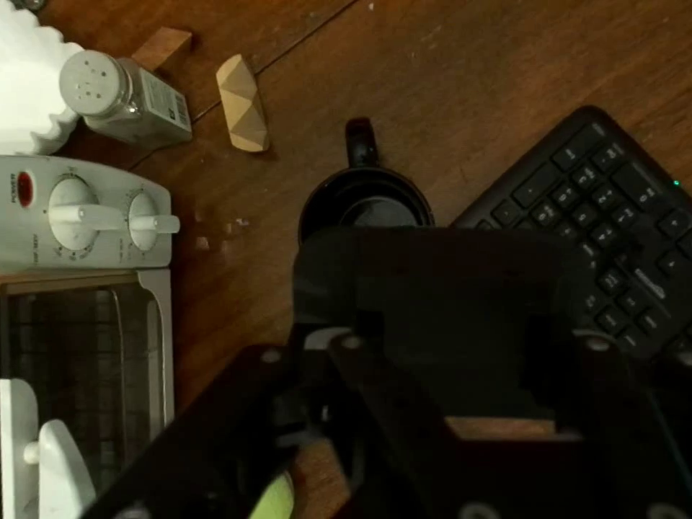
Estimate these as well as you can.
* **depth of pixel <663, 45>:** 379 millimeters
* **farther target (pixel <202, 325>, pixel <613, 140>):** Pixel <202, 325>
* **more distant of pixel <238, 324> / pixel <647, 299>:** Pixel <238, 324>
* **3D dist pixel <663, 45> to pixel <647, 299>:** 182 millimeters
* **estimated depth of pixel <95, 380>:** 368 millimeters
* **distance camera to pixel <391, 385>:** 101 millimeters
